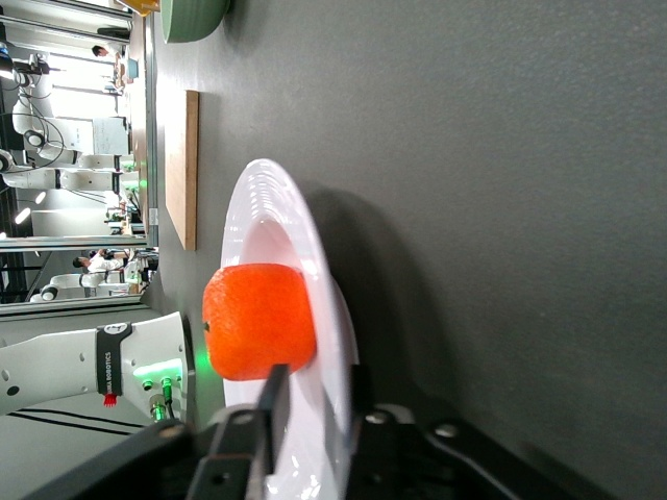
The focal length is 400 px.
<question>How far is point (49, 348) from where the picture was taken in millimeters? Just the number.</question>
<answer>644</answer>
<question>Along the viewing direction, how far away is point (313, 355) in millimeters? Just the number.</question>
<answer>208</answer>
<question>Measured from the camera, is point (625, 426) farther than point (313, 121)?</question>
<answer>no</answer>
